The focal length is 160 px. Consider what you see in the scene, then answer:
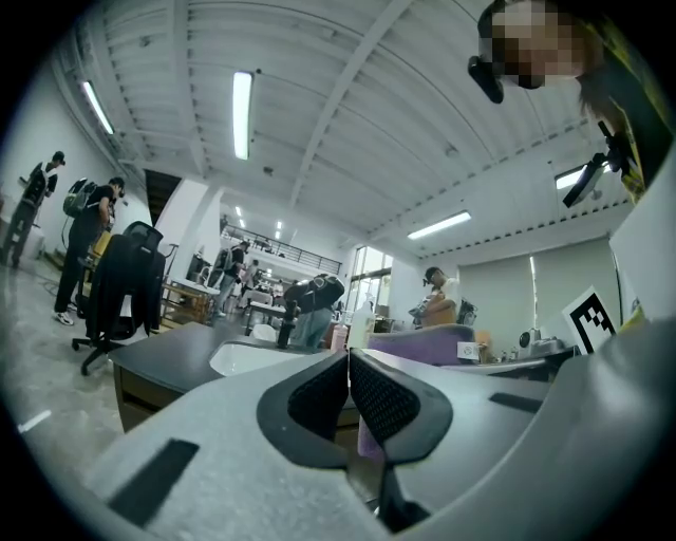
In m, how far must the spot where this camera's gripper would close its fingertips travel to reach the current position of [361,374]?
0.025

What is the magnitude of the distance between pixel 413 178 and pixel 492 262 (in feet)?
8.819

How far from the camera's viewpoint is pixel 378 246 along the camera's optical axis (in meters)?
3.780

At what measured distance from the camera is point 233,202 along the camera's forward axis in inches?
132.55

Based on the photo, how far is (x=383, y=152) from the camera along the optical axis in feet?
5.597

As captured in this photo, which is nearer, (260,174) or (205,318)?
(205,318)

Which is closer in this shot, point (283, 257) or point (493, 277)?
point (493, 277)

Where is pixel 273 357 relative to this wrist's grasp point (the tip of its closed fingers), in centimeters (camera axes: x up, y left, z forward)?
(-24.9, 25.6, 37.6)

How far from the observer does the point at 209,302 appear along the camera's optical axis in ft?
6.728

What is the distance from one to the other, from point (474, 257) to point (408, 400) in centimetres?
424.6

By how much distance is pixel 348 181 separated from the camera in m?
2.315

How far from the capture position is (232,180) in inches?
95.07

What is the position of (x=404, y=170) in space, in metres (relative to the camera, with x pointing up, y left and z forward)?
(1.345, -0.796, 1.889)

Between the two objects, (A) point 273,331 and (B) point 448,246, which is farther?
(B) point 448,246

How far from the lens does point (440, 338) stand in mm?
125

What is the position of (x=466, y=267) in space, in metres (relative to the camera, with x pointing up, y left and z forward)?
(0.056, -2.896, 3.299)

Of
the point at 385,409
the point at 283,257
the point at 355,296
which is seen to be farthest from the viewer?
the point at 355,296

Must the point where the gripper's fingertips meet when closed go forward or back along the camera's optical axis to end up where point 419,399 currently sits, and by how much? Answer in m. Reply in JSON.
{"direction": "back", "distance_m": 0.053}

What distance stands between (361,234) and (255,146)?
2.672 m

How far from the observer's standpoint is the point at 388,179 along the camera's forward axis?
2.111m

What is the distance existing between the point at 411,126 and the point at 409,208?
1459 mm

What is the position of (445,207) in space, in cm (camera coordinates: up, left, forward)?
(102.1, -163.1, 226.8)

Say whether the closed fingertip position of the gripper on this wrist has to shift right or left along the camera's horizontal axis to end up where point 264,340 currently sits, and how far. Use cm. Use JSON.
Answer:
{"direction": "left", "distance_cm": 35.8}

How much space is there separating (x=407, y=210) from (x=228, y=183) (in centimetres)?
333.2

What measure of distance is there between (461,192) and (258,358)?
110.02 inches

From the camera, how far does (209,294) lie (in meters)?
2.009

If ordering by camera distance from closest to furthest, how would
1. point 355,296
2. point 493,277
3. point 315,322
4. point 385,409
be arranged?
point 385,409, point 315,322, point 493,277, point 355,296
